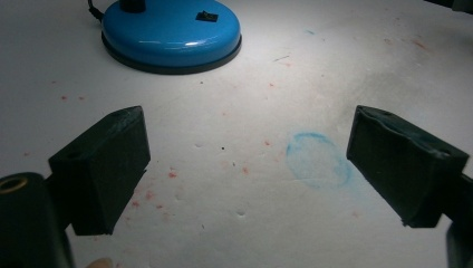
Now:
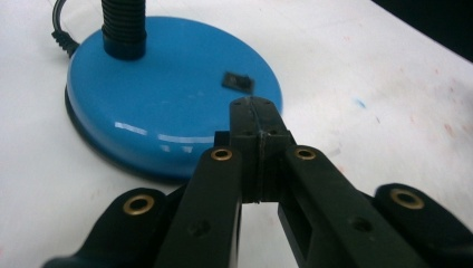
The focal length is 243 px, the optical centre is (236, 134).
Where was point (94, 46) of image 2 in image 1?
[114, 8]
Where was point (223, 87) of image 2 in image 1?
[197, 20]
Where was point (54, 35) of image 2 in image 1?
[90, 10]
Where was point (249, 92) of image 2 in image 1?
[214, 21]
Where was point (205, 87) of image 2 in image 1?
[186, 21]
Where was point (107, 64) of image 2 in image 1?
[124, 15]
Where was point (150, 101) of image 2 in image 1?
[151, 28]
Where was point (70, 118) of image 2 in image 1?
[107, 50]
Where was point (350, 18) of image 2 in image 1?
out of view
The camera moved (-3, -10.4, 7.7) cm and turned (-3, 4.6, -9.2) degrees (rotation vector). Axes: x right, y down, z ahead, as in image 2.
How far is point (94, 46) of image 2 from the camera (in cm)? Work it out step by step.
In image 1: (114, 8)
Lens distortion: small
With the camera's turn undone = (114, 8) rotated by (3, -4.6, 9.2) degrees = (109, -36)
Parallax in y = -36 - 46 = -82 px
Pixels from centre = -36 - 134 = -170 px
Depth = (focal length · move down - pixels from centre · move ahead) / parallax = (243 · (-10.4) - (-170) · 7.7) / (-82) = (-2527.2 - (-1309)) / (-82) = -1218.2 / (-82) = 14.9 cm
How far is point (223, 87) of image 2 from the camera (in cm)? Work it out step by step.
In image 1: (197, 20)
Lens distortion: small
With the camera's turn undone = (197, 20) rotated by (3, -4.6, 9.2) degrees = (196, -4)
Parallax in y = -4 - 87 = -91 px
Pixels from centre = -4 - 134 = -138 px
Depth = (focal length · move down - pixels from centre · move ahead) / parallax = (243 · (-10.4) - (-138) · 7.7) / (-91) = (-2527.2 - (-1062.6)) / (-91) = -1464.6 / (-91) = 16.1 cm
